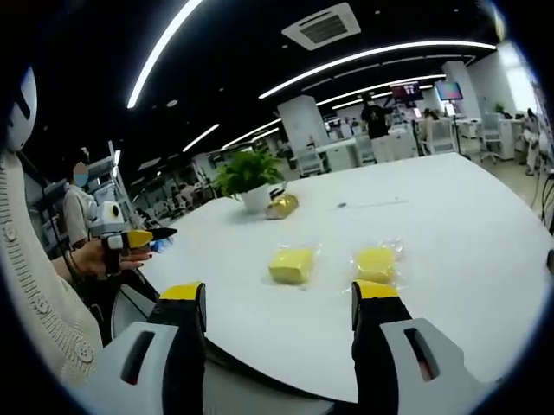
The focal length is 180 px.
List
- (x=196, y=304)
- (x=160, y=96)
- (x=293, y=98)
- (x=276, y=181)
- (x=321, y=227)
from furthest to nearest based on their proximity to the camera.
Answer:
1. (x=293, y=98)
2. (x=160, y=96)
3. (x=276, y=181)
4. (x=321, y=227)
5. (x=196, y=304)

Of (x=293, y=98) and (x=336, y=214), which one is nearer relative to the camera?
(x=336, y=214)

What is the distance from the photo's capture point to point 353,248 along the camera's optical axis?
0.41 metres

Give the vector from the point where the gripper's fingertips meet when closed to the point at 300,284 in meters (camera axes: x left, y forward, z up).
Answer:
(-0.037, 0.237, -0.115)

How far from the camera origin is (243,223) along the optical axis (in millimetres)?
891

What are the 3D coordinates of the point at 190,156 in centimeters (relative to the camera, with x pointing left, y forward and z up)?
(281.9, 521.7, 155.1)

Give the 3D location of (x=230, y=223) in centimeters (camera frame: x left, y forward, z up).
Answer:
(25.6, 95.7, -10.2)

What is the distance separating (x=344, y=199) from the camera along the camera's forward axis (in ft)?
2.37

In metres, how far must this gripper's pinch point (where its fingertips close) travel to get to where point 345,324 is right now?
0.19

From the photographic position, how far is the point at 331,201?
0.75 m

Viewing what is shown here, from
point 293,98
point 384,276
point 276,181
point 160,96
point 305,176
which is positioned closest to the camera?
point 384,276

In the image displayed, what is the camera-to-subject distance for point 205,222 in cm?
119.9

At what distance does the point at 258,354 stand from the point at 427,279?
0.32m

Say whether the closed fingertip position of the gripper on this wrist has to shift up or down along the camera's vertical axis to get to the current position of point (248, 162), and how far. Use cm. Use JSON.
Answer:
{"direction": "up", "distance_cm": 26.1}

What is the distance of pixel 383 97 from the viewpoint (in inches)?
172.38

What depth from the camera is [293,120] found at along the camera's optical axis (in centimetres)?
517.9

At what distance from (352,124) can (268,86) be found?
285.0cm

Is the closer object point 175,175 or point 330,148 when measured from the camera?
point 330,148

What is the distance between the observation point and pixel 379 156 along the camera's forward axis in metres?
2.58

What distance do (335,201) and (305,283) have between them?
0.44 metres

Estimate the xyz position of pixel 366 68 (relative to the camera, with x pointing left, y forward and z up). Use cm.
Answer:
(-253.9, 371.7, 391.7)

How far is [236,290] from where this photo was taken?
1.346 feet

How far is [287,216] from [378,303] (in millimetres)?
691

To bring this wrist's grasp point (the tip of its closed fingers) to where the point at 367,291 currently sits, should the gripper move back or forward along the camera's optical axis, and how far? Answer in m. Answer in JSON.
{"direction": "back", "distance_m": 0.040}

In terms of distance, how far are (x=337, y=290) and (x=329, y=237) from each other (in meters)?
0.21

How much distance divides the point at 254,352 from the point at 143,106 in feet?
12.71
